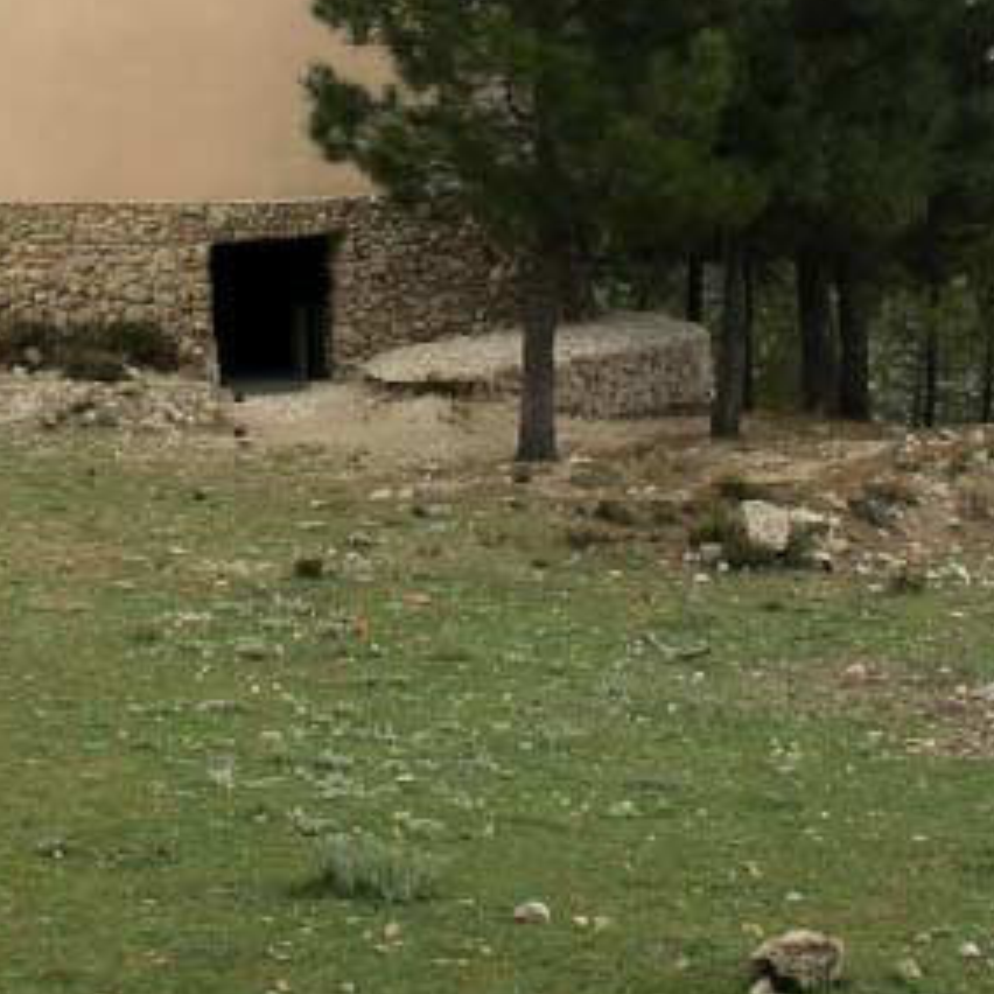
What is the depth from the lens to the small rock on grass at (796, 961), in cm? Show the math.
Edge pixels: (748, 960), (845, 960)
True size across the view ~ 32.6 cm
Size in pixels = 845 - 748 = 97 px
Focal length ~ 2120 px
Depth = focal length * true size / size in pixels = 2120 * 32.6 / 97 = 712.5 cm
